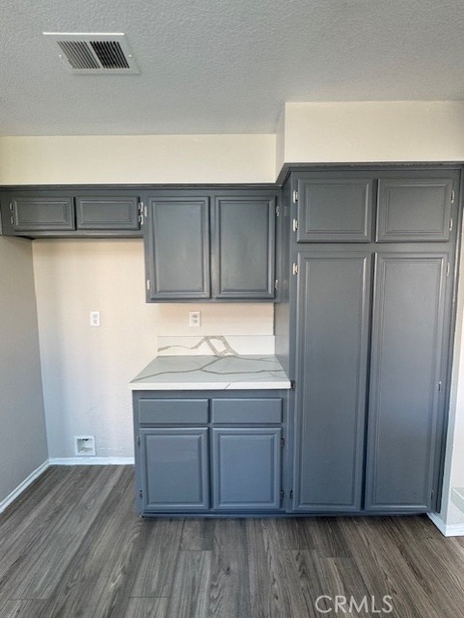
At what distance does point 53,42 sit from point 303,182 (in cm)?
129

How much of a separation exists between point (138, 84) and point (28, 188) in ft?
3.62

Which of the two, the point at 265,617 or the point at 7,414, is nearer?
the point at 265,617

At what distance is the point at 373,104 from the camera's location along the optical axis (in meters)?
1.71

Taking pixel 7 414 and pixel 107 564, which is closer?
pixel 107 564

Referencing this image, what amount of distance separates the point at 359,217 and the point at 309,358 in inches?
33.8

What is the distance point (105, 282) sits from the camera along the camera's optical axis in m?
2.48

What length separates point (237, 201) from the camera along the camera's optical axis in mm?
2074

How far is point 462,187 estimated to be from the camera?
5.77 ft

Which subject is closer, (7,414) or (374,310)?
(374,310)

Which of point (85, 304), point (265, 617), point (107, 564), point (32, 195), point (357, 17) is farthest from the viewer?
point (85, 304)

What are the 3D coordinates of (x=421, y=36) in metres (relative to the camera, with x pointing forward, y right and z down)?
(1.23, 0.75, -1.08)

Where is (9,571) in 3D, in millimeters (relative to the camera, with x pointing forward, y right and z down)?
(1660, -1195, 1404)

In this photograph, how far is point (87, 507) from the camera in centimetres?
213

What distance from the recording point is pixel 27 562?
67.5 inches

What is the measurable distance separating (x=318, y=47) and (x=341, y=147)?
1.73 feet

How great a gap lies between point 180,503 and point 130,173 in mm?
2152

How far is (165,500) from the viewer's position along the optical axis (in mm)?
1945

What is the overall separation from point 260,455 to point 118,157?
2.12 metres

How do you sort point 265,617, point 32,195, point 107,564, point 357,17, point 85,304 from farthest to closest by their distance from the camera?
point 85,304, point 32,195, point 107,564, point 265,617, point 357,17

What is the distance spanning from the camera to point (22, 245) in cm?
235

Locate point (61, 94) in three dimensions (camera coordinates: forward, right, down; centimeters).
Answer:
(161, -89, -111)

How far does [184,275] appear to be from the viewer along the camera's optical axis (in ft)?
6.98
